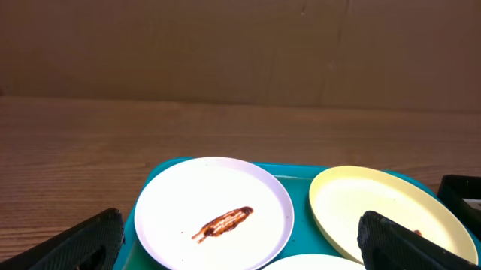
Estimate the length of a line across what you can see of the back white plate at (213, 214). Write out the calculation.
Physical size ~ 18.3 cm
Edge pixels: (134, 213), (293, 213)
Size in the image = 293 - 134 = 159 px
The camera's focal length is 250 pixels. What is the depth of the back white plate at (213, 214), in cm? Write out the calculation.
Distance = focal length * physical size / size in the image = 250 * 18.3 / 159 = 28.8 cm
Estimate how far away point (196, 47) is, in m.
0.542
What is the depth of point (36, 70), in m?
0.541
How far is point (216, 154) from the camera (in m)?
0.424
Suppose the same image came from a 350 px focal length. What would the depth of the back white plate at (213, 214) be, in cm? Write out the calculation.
Distance = focal length * physical size / size in the image = 350 * 18.3 / 159 = 40.3 cm
